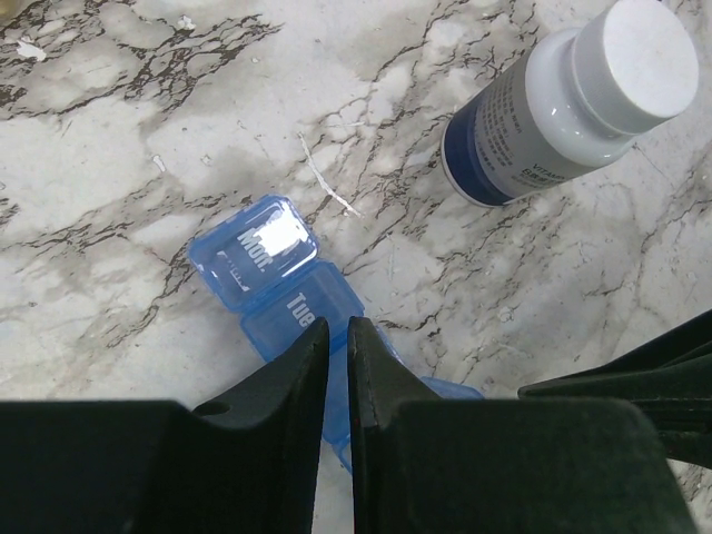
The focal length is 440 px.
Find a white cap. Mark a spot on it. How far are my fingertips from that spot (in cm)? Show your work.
Where the fingertips would meet: at (338, 327), depth ≈ 14.9 cm
White cap: at (640, 61), depth ≈ 12.6 cm
Ahead = object depth - fingertip depth = 12.6 - 14.9 = -2.3 cm
Right of the fingertips ≈ 8.9 cm
Down from the fingertips ≈ -8.0 cm
Distance = √(ahead² + right² + down²) = √((-2.3)² + 8.9² + (-8.0)²) = 12.2 cm
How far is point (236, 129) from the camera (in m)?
0.174
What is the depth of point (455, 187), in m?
0.200
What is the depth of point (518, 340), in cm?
20.5
